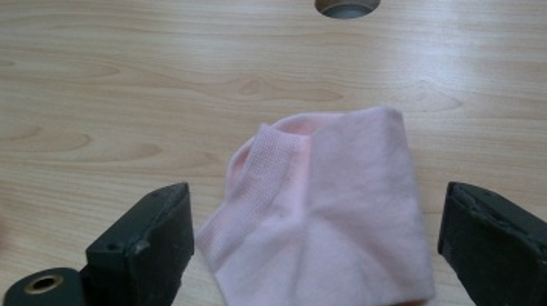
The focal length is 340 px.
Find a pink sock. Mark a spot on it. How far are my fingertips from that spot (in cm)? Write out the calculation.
Where the fingertips would meet: at (315, 203), depth ~ 11.2 cm
Pink sock: at (313, 245), depth ~ 13.5 cm
Forward = object depth - fingertip depth = 13.5 - 11.2 = 2.3 cm
Right of the fingertips ~ 0.1 cm
Down from the fingertips ~ 1.8 cm
Distance = sqrt(forward**2 + right**2 + down**2) = sqrt(2.3**2 + 0.1**2 + 1.8**2) = 2.9 cm
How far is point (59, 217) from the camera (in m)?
0.18
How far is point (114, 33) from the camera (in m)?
0.27
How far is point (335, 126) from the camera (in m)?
0.15
